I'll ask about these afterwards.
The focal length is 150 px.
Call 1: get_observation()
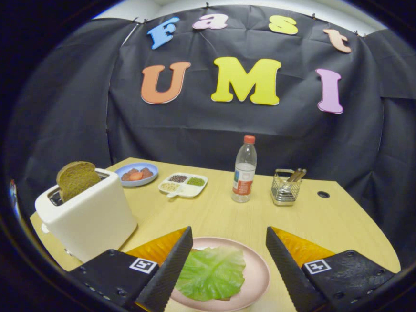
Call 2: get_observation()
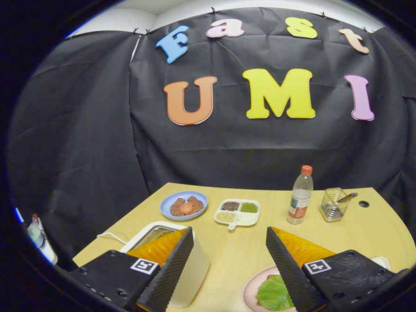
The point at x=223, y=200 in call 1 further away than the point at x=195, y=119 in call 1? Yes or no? no
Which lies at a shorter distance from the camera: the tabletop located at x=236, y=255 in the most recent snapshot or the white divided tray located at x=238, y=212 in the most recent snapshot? That would be the tabletop.
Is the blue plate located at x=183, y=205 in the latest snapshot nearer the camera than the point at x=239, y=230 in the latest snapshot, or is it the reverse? Pretty sure it's the point at x=239, y=230 in the latest snapshot.
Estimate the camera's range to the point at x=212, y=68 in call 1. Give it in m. Looks like 0.709 m.
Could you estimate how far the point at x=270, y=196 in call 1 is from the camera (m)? Depth: 0.472 m.
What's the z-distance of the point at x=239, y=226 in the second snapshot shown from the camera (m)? Somewhere near 0.460 m.
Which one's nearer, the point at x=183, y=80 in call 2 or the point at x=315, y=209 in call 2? The point at x=315, y=209 in call 2 is nearer.
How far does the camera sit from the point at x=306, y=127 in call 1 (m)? 0.662 m or so.
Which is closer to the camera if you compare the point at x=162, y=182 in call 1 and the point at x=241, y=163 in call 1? The point at x=241, y=163 in call 1 is nearer.
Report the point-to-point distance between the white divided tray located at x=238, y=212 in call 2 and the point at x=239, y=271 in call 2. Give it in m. That's roughly 0.272 m.
